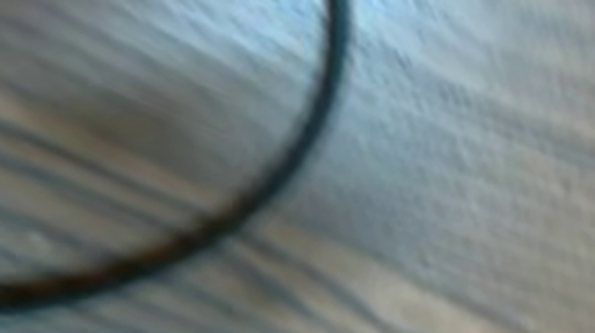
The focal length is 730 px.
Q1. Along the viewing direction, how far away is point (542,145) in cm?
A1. 16.2 centimetres.

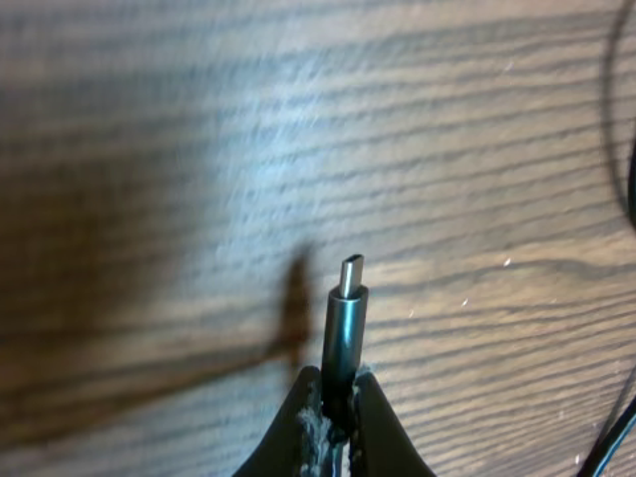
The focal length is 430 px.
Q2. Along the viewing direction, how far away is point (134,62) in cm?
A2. 9.2 centimetres.

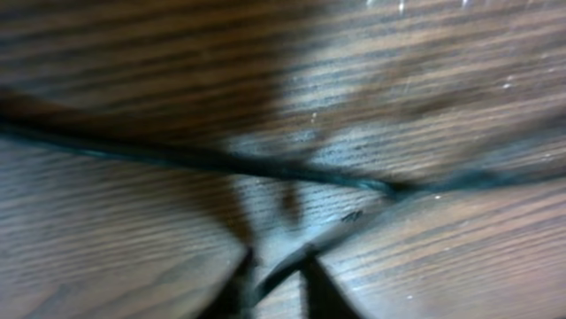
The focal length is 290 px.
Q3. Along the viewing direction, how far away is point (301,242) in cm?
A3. 10.4 centimetres.

